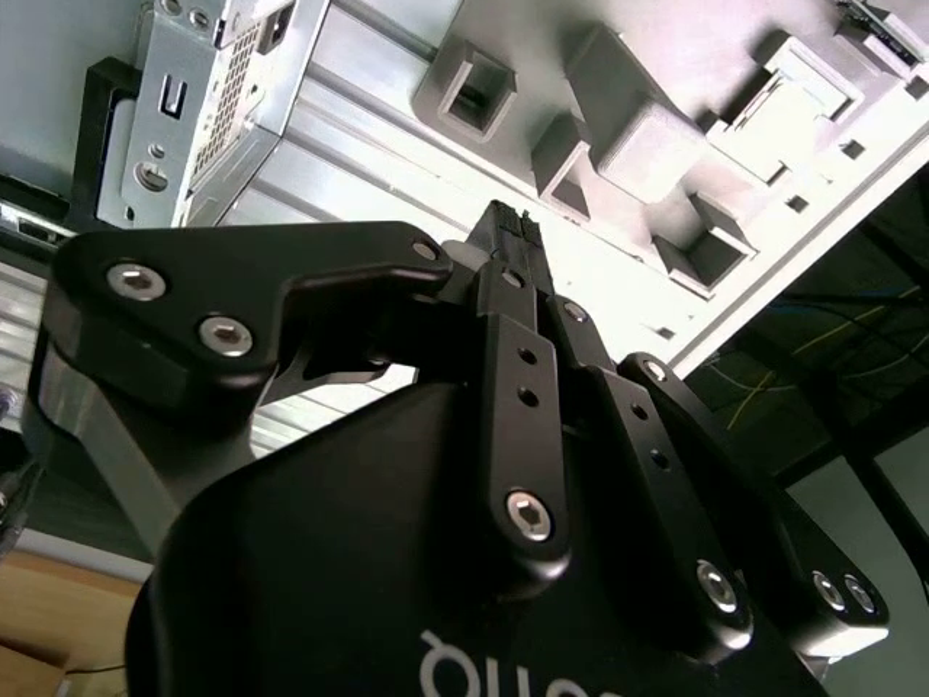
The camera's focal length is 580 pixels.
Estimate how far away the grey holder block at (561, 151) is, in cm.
33.0
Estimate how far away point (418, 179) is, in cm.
35.1
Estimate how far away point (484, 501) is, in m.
0.07
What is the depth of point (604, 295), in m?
0.40
